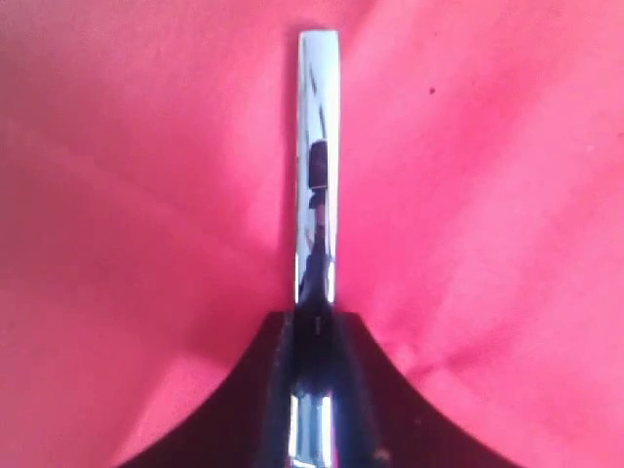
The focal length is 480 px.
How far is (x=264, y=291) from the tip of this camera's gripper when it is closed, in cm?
1.7

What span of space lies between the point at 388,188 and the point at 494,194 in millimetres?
25

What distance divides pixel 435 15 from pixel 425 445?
0.09 metres

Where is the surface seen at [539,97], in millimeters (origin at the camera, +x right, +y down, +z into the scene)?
(52, -27, 110)

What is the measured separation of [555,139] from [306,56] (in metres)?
0.06

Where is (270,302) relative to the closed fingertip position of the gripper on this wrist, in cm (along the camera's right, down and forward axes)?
(-0.9, -1.0, 0.1)

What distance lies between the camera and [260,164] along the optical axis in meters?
0.12

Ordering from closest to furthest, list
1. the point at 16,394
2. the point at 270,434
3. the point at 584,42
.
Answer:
the point at 270,434 < the point at 584,42 < the point at 16,394

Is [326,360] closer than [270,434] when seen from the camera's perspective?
No

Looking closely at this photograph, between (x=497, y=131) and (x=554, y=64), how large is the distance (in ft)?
0.06

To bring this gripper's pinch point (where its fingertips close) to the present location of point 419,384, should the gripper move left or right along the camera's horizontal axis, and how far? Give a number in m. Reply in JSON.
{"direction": "right", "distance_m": 0.028}

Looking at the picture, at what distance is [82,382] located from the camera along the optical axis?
0.13m

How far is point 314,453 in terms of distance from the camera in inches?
4.43

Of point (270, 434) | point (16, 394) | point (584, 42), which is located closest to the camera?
point (270, 434)

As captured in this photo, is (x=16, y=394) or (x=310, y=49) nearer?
(x=310, y=49)

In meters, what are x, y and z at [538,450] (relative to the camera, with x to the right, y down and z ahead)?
(0.057, 0.058, 0.120)

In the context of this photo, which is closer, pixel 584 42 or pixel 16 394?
pixel 584 42

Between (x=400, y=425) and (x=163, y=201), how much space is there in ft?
0.26

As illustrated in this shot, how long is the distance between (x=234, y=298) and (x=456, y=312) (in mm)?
55

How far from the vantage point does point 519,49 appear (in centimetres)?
10.9

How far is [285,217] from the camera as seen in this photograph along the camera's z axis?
4.63 inches

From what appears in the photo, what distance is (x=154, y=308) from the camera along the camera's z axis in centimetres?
12.4

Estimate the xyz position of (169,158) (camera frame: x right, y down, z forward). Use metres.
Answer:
(-0.035, -0.014, 0.119)

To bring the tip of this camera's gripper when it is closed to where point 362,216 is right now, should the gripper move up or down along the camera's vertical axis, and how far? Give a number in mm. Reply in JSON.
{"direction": "up", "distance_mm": 32}

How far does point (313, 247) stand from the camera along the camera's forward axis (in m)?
0.11

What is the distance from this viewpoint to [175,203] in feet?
0.39

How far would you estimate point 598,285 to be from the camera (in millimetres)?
114
